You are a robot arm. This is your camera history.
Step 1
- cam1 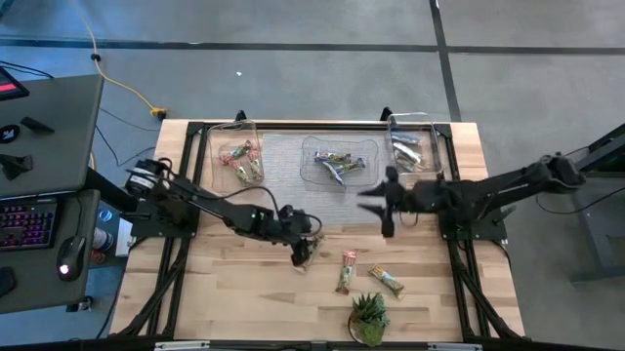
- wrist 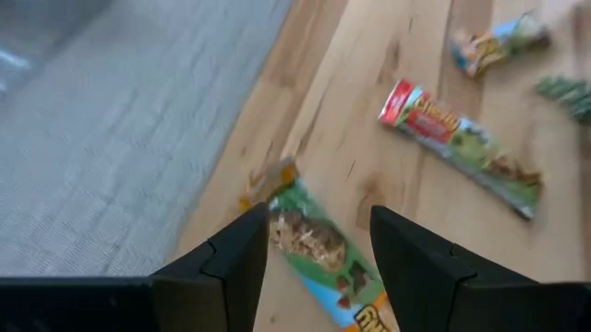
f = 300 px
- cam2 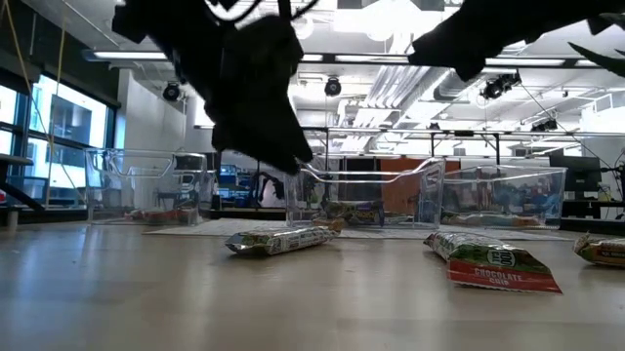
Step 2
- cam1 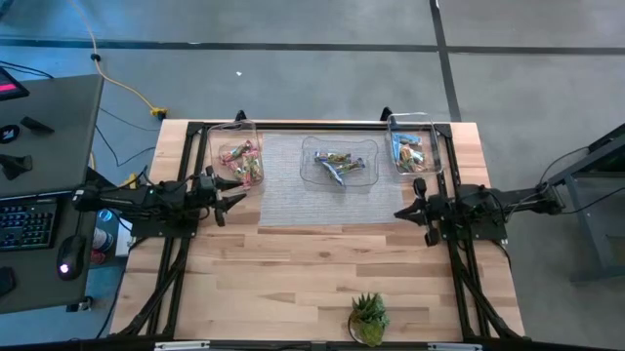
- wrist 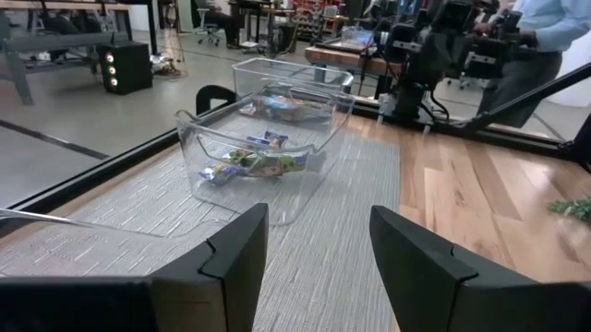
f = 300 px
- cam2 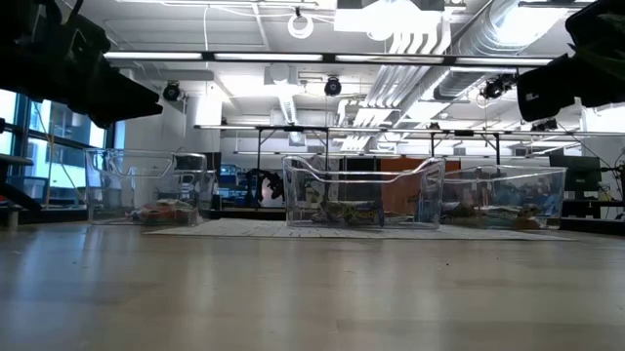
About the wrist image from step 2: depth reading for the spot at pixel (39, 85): 305.5 cm
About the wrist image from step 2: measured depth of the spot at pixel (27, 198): 33.2 cm
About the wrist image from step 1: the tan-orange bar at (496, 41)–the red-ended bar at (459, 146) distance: 12.1 cm
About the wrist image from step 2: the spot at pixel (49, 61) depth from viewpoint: 298.9 cm
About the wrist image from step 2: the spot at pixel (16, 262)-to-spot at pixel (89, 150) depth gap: 182.5 cm
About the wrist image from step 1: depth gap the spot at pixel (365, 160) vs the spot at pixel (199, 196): 3.1 cm
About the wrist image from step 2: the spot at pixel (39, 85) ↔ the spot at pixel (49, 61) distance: 28.3 cm
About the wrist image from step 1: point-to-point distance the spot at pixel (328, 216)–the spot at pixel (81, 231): 13.1 cm
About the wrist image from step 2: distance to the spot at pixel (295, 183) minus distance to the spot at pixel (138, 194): 6.4 cm
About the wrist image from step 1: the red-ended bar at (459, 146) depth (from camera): 20.6 cm
